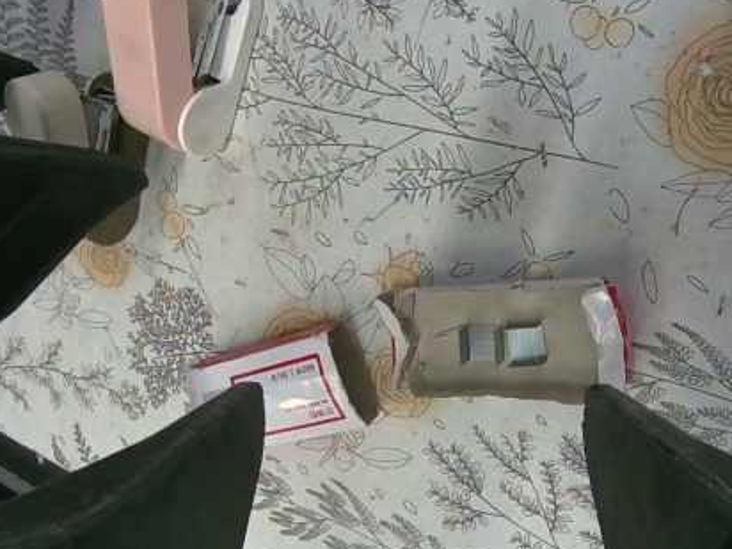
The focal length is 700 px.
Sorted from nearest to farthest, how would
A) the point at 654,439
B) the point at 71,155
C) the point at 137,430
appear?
the point at 654,439, the point at 71,155, the point at 137,430

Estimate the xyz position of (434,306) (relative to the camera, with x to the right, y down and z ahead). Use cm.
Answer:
(2.4, 1.1, 23.7)

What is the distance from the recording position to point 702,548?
0.079 m

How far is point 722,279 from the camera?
0.193 metres

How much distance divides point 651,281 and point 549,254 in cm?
3.2

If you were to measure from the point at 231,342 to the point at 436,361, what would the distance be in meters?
0.090

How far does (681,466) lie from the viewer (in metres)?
0.090

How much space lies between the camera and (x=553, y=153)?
21.2 cm

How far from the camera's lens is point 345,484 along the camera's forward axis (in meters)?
0.268

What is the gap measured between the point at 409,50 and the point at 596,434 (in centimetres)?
14.6

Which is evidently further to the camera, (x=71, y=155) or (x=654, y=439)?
(x=71, y=155)

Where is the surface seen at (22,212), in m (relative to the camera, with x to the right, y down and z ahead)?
(-0.108, -0.019, 0.229)

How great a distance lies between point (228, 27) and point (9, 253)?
0.105 m

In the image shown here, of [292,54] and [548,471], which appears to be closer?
[548,471]

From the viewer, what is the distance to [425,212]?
23.5 centimetres

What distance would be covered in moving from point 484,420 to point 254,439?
11.6 centimetres

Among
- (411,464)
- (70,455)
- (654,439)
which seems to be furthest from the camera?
(70,455)

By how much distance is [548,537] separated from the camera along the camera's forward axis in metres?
0.231

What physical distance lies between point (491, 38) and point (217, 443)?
0.508 ft

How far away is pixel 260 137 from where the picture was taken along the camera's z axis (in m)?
0.262

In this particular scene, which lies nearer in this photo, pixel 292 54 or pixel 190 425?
pixel 190 425

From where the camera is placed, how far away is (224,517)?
4.71 inches

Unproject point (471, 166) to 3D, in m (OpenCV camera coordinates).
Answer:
(0.034, -0.035, 0.225)
